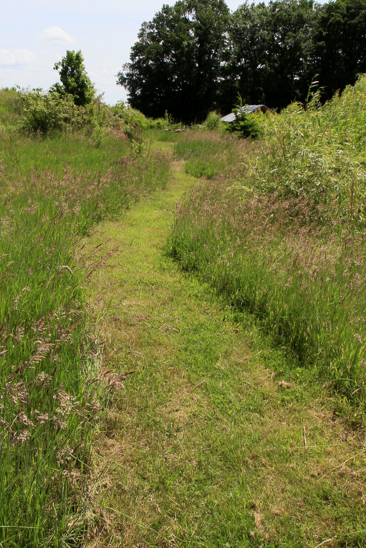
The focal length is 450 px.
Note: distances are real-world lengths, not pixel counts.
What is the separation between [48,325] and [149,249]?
13.1 ft

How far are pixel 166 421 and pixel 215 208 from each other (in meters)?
5.08

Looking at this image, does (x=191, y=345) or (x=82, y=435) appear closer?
(x=82, y=435)

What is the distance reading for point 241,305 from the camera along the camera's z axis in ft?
17.1

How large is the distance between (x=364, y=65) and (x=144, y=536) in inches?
2053

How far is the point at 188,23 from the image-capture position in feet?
158

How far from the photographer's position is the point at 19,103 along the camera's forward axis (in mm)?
18337

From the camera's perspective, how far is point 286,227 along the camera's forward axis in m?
6.67

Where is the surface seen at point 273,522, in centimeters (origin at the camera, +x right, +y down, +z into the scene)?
(52, 144, 248)

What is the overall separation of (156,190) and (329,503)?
9937mm

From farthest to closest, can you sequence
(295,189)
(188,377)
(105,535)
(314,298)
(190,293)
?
(295,189) → (190,293) → (314,298) → (188,377) → (105,535)

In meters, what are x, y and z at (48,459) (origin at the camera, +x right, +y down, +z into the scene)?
(-0.73, 1.01, 2.32)

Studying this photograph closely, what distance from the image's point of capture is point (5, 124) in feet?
49.9

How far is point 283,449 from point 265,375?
936mm

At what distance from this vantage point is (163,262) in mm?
6637

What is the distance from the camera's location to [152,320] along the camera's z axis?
4843 millimetres

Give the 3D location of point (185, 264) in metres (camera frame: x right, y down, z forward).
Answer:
(0.03, -0.12, 6.47)

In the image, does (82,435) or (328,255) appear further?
(328,255)

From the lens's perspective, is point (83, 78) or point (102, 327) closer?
point (102, 327)

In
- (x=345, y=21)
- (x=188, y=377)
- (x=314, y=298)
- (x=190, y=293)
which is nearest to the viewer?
(x=188, y=377)

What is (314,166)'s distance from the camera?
7.54 m

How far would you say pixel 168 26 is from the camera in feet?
158

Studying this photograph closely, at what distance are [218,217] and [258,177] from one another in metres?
1.72
